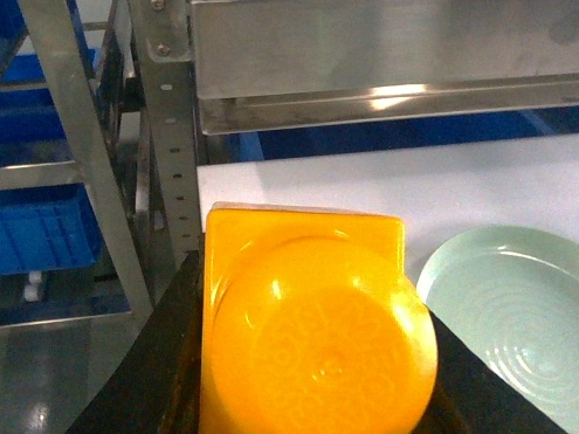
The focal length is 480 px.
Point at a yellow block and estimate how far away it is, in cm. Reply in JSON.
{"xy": [319, 339], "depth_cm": 6.3}
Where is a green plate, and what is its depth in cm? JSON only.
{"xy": [514, 290], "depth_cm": 35.0}
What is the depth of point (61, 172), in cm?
52.8
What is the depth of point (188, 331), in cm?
7.0
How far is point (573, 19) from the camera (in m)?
0.320
